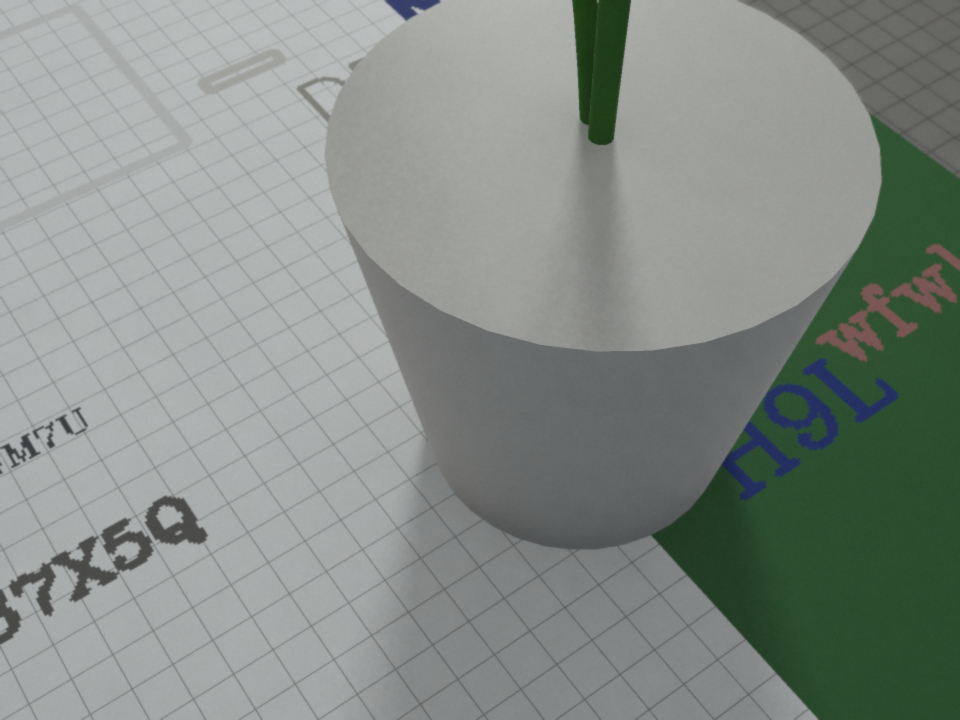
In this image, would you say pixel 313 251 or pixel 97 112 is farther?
pixel 97 112

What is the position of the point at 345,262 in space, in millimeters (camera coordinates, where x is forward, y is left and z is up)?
(287, 32, 23)

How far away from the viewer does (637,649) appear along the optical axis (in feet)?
0.74

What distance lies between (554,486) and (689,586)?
0.133 feet

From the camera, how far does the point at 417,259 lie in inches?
7.09

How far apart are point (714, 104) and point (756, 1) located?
4.507ft

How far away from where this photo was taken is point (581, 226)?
0.604 ft

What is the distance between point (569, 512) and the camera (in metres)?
0.22

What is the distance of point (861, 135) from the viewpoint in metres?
0.20

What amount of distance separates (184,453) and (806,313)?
13.4 cm

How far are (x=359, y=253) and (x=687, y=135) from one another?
0.184 ft

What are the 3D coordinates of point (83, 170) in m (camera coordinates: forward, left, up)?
(0.307, 0.099, 0.048)

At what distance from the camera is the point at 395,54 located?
0.687 feet

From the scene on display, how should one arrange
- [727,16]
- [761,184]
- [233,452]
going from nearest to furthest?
[761,184], [727,16], [233,452]

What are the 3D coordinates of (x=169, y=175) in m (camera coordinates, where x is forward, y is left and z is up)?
(0.306, 0.078, 0.046)

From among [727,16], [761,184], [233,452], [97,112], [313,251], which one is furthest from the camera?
[97,112]

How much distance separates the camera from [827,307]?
0.910ft

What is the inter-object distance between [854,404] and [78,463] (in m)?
0.16

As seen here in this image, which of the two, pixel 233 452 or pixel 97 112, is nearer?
pixel 233 452

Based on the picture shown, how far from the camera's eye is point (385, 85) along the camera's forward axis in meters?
0.20

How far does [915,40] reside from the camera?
1435mm

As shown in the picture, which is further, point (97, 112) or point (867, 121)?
point (97, 112)

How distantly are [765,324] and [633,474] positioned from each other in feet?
0.15
